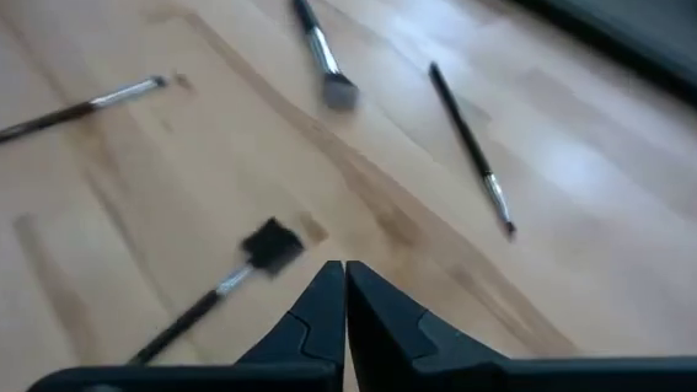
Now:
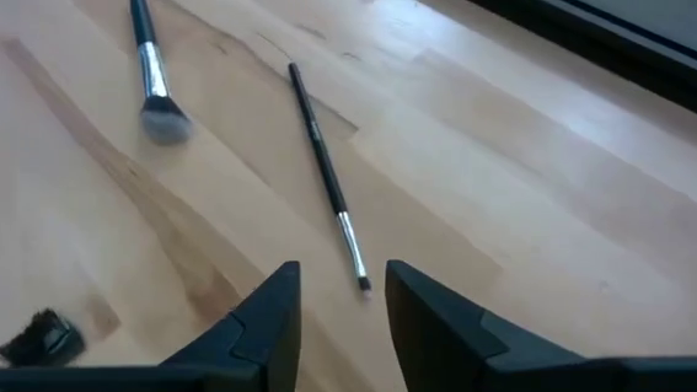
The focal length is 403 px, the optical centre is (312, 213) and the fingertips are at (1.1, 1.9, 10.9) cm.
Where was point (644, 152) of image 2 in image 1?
out of view
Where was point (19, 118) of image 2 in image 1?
[210, 75]
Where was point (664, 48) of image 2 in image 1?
out of view
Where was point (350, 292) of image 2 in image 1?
[499, 232]
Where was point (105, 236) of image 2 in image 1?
[302, 171]
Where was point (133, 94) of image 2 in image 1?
[304, 68]
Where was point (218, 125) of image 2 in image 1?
[379, 100]
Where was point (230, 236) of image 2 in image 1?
[402, 183]
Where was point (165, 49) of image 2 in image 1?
[325, 37]
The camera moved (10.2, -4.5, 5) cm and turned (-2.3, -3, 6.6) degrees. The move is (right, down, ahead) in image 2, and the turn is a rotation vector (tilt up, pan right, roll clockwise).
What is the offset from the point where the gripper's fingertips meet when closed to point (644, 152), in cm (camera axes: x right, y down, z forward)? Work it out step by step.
In image 1: out of view, so can't triangulate
Depth ≈ 19.8 cm
Right of the camera ≈ 16.6 cm
Down from the camera ≈ -3.0 cm
From the fingertips = (right, down, depth) − fingertips = (16.6, -3.0, 19.8) − (1.1, 1.9, 10.9) = (15.5, -4.9, 8.9) cm
Between the fingers? no
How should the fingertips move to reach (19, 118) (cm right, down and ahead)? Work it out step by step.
In image 1: (210, 75)
Lens distortion: small
Without the rotation = (210, 75) rotated by (2.3, 3, -6.6) degrees = (215, 70)
Parallax in x = 215 − 19 = 196 px
Pixels from centre = 215 − 312 = -97 px
Depth = (focal length × move right − pixels from centre × move ahead) / parallax = (403 × 10.2 − (-97) × 5) / 196 = (4110.6 − (-485)) / 196 = 4595.6 / 196 = 23.4 cm
Right of the camera ≈ -17.3 cm
Down from the camera ≈ -5.6 cm
From the fingertips = (right, down, depth) − fingertips = (-17.3, -5.6, 23.4) − (1.1, 1.9, 10.9) = (-18.4, -7.5, 12.5) cm
Between the fingers? no
